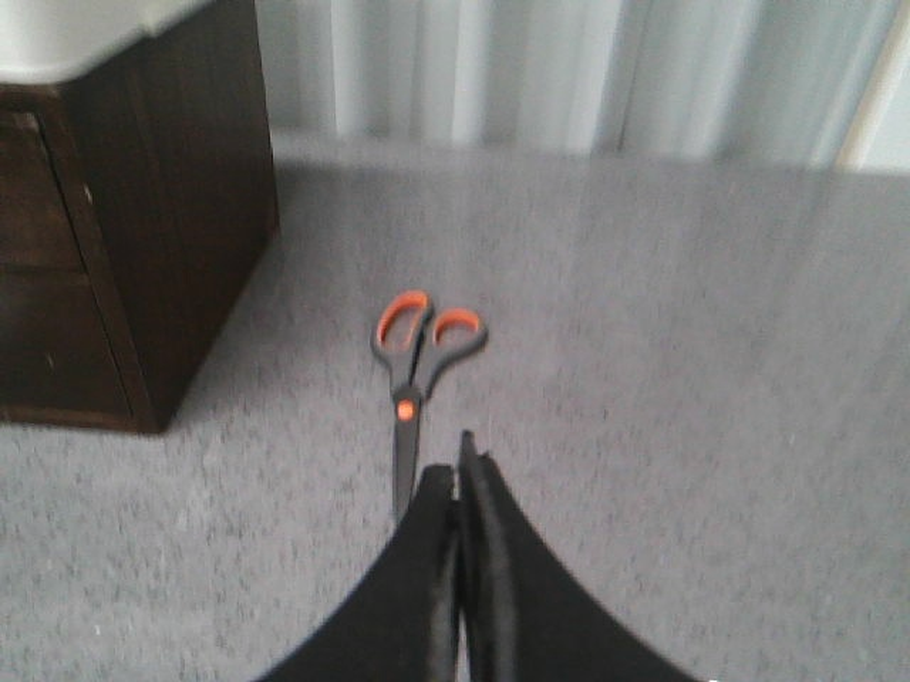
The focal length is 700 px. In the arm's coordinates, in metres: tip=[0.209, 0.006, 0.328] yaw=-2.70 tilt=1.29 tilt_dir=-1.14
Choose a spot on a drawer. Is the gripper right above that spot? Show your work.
Drawer: at (36, 235)
Where the gripper would land: below the picture
Offset right in the picture ≈ -0.187 m
Offset up in the picture ≈ 0.203 m
Picture right, in the arm's axes = (cos(yaw), sin(yaw)) = (cos(-2.70), sin(-2.70)) = (-0.904, -0.427)
Picture up, in the arm's axes = (-sin(yaw), cos(yaw)) = (0.427, -0.904)
Move = offset right * picture right + offset up * picture up = -0.187 * (-0.904, -0.427) + 0.203 * (0.427, -0.904) = (0.256, -0.104) m
New position = tip + move = (0.209, 0.006) + (0.256, -0.104) = (0.465, -0.098) m
Distance to move = sqrt(0.256^2 + (-0.104)^2) = 0.276 m
Lined up (within 0.02 m)? 0.276 >= 0.02, so no
